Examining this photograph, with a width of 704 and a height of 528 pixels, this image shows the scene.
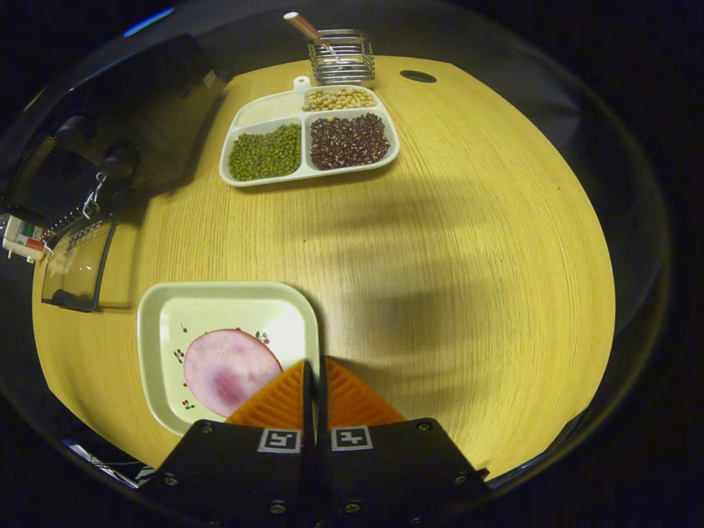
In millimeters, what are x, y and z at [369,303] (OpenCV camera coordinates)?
(12, 28, 147)

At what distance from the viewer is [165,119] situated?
0.122m

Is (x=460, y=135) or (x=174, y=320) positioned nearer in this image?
(x=174, y=320)

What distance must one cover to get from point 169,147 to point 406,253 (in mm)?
229

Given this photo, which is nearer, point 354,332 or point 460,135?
point 354,332

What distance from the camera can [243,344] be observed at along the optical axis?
0.438 ft

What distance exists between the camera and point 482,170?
0.564 ft

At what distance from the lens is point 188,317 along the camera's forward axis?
14.3 cm

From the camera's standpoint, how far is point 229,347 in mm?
132

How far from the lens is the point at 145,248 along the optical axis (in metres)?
0.170

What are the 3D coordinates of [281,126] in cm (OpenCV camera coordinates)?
(-5.9, -14.8, 17.9)

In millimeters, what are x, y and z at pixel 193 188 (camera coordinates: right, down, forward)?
(-153, -89, 184)

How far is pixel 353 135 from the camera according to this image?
0.171 meters

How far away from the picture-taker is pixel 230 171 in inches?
6.57

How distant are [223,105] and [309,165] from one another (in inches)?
9.18

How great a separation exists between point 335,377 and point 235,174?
18.5 centimetres

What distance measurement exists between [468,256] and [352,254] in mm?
83

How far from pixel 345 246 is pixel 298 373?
3.80 inches

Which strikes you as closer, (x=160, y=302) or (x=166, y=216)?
(x=160, y=302)

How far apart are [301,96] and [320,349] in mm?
274

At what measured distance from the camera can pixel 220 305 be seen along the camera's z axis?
146 millimetres
